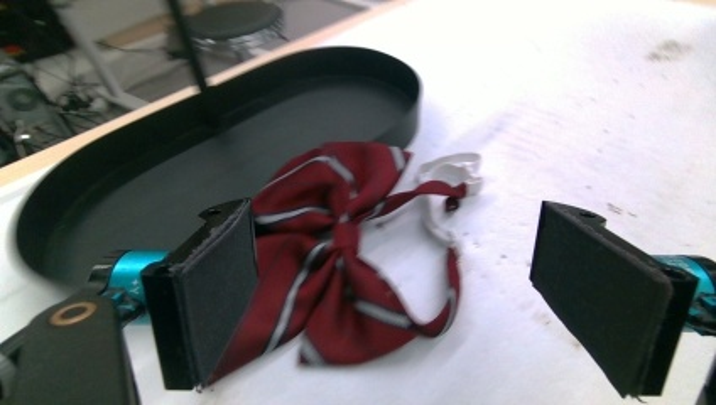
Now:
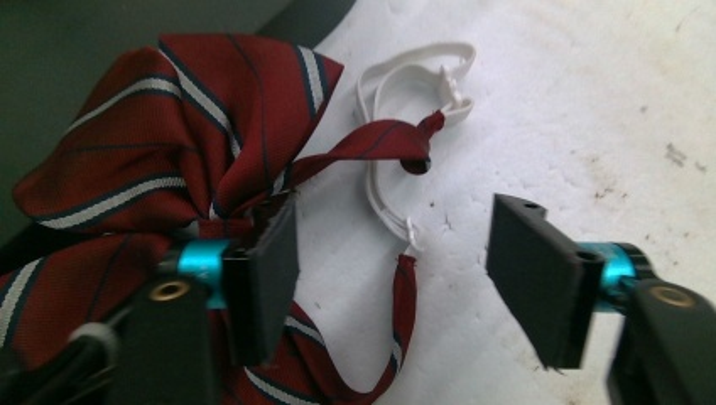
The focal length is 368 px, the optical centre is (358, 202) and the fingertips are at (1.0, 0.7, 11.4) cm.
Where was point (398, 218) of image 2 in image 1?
[445, 230]
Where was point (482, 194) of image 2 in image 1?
[496, 229]
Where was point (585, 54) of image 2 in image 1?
[547, 163]
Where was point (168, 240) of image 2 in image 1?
[312, 240]
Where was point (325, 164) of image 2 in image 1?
[405, 199]
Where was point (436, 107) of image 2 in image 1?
[462, 181]
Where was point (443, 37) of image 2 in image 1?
[463, 151]
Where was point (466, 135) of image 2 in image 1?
[482, 200]
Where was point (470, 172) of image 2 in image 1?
[487, 218]
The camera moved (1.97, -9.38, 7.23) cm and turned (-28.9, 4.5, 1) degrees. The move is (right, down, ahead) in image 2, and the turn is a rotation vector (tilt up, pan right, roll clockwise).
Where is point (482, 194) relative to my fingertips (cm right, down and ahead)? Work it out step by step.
Match in image 1: (496, 229)
Lens distortion: small
Corrected for the turn = (496, 229) rotated by (28.9, -4.5, -1) degrees = (474, 32)
Shift in y = 32 - 194 = -162 px
Pixels from centre = 32 - 202 = -170 px
Depth = (focal length × move down - pixels from centre × move ahead) / shift = (368 × (-9.38) - (-170) × 7.23) / (-162) = (-3451.84 - (-1229.1)) / (-162) = -2222.74 / (-162) = 13.7 cm
Right of the camera = (x - centre x) × depth / focal length = (482 - 358) × 13.7 / 368 = 4.6 cm
Down from the camera = (y - centre y) × depth / focal length = (194 - 202) × 13.7 / 368 = -0.3 cm
Offset = (right, down, depth) - fingertips = (4.6, -0.3, 13.7) - (1.0, 0.7, 11.4) = (3.6, -1.0, 2.3) cm
If I closed now, would that point be between the fingertips? no
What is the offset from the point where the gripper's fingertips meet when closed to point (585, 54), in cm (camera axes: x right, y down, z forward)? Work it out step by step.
Match in image 1: (547, 163)
Lens distortion: small
Corrected for the turn = (547, 163) rotated by (28.9, -4.5, -1) degrees = (544, -53)
Shift in y = -53 - 54 = -107 px
Pixels from centre = -53 - 202 = -255 px
Depth = (focal length × move down - pixels from centre × move ahead) / shift = (368 × (-9.38) - (-255) × 7.23) / (-107) = (-3451.84 - (-1843.65)) / (-107) = -1608.19 / (-107) = 15.0 cm
Right of the camera ≈ 9.4 cm
Down from the camera ≈ -6.1 cm
Offset = (right, down, depth) - fingertips = (9.4, -6.1, 15.0) - (1.0, 0.7, 11.4) = (8.4, -6.8, 3.6) cm
If I closed now, would that point be between the fingertips? no
